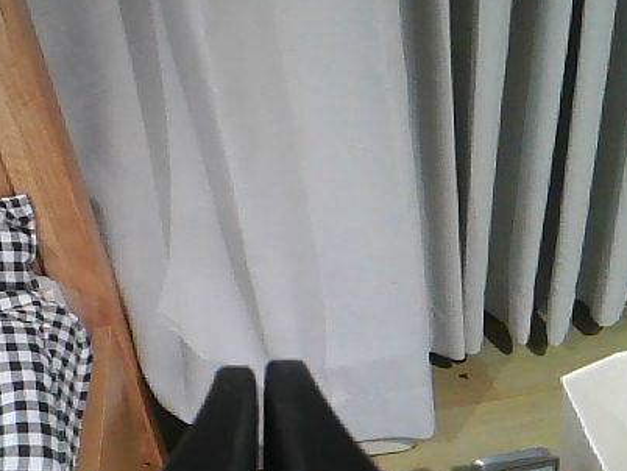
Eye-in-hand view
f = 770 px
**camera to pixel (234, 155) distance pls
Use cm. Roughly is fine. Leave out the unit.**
90

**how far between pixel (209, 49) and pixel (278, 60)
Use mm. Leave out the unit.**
101

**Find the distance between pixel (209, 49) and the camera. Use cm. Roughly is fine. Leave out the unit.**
84

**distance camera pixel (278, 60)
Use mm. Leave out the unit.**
909

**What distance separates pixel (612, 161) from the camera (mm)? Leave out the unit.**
1240

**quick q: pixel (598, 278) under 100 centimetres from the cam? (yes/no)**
no

